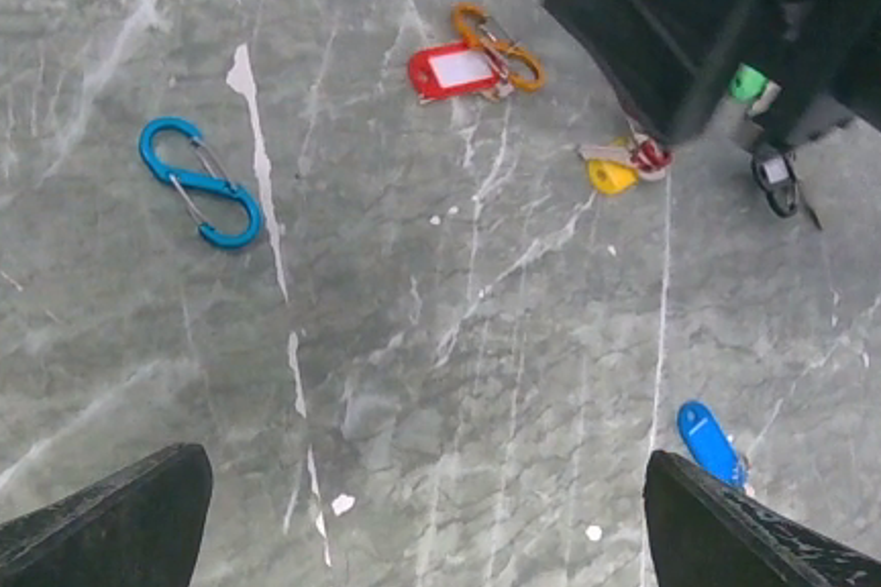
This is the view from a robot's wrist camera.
> quick one: gripper goes right, does it move toward the blue clip at pixel (217, 182)? (yes/no)
no
> Would the fingertips go beyond being level with the blue clip at pixel (217, 182) if the gripper moved 0.3 meters the way it points? (yes/no)
yes
> Can you tell me if the blue clip at pixel (217, 182) is right or left of the orange clip at pixel (480, 29) in this shot?
left
> In the camera image, is the orange clip at pixel (480, 29) up or down from the blue clip at pixel (217, 182)?
up
